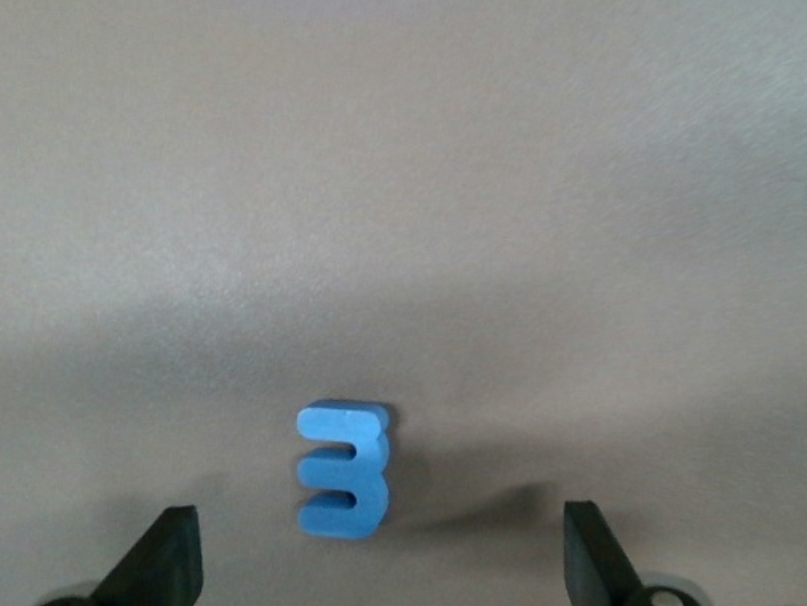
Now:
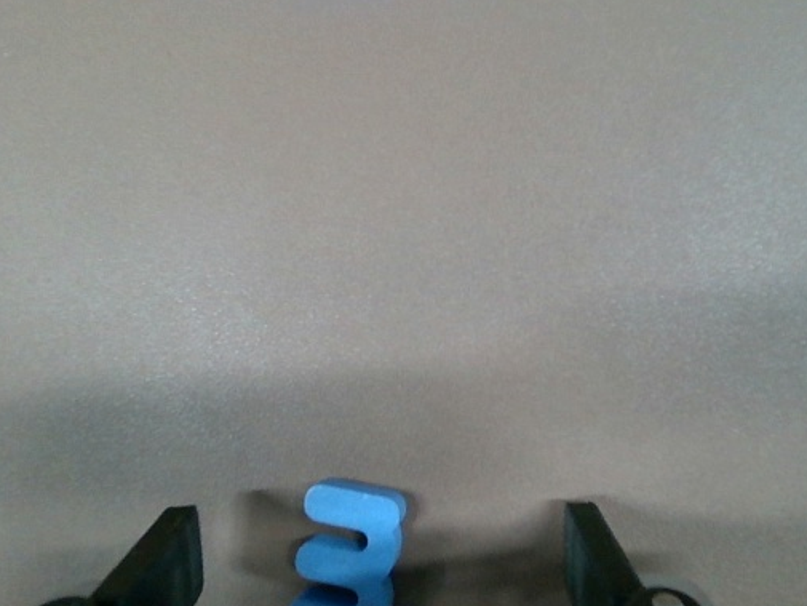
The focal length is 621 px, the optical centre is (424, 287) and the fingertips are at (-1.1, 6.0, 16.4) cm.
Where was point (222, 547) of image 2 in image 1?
[236, 468]
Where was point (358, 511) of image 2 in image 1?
[344, 426]
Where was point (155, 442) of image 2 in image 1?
[162, 389]
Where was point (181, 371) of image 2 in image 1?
[173, 324]
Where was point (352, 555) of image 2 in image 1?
[344, 464]
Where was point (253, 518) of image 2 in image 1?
[259, 439]
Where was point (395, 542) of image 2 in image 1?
[381, 449]
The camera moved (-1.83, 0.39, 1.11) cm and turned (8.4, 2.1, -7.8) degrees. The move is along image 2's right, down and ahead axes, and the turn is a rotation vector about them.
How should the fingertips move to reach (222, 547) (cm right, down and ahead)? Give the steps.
Match in image 1: (236, 468)
Lens distortion: small
Corrected for the turn = (236, 468) rotated by (-8.4, -2.1, 7.8) degrees = (169, 543)
Shift in x = 169 - 222 = -53 px
Pixels from centre = 169 - 424 = -255 px
Depth = (focal length · move right - pixels from centre · move ahead) / shift = (621 · (-1.83) - (-255) · 1.11) / (-53) = (-1136.43 - (-283.05)) / (-53) = -853.38 / (-53) = 16.1 cm
Right of the camera = (x - centre x) · depth / focal length = (222 - 424) · 16.1 / 621 = -5.2 cm
Down from the camera = (y - centre y) · depth / focal length = (547 - 287) · 16.1 / 621 = 6.7 cm
From the fingertips = (right, down, depth) - fingertips = (-5.2, 6.7, 16.1) - (-1.1, 6.0, 16.4) = (-4.1, 0.7, -0.3) cm
Between the fingers? maybe
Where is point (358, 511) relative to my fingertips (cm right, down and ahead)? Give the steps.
Match in image 1: (344, 426)
Lens distortion: small
Corrected for the turn = (344, 426) rotated by (-8.4, -2.1, 7.8) degrees = (291, 512)
Shift in x = 291 - 358 = -67 px
Pixels from centre = 291 - 424 = -133 px
Depth = (focal length · move right - pixels from centre · move ahead) / shift = (621 · (-1.83) - (-133) · 1.11) / (-67) = (-1136.43 - (-147.63)) / (-67) = -988.8 / (-67) = 14.8 cm
Right of the camera = (x - centre x) · depth / focal length = (358 - 424) · 14.8 / 621 = -1.6 cm
Down from the camera = (y - centre y) · depth / focal length = (511 - 287) · 14.8 / 621 = 5.3 cm
From the fingertips = (right, down, depth) - fingertips = (-1.6, 5.3, 14.8) - (-1.1, 6.0, 16.4) = (-0.5, -0.7, -1.6) cm
Between the fingers? yes
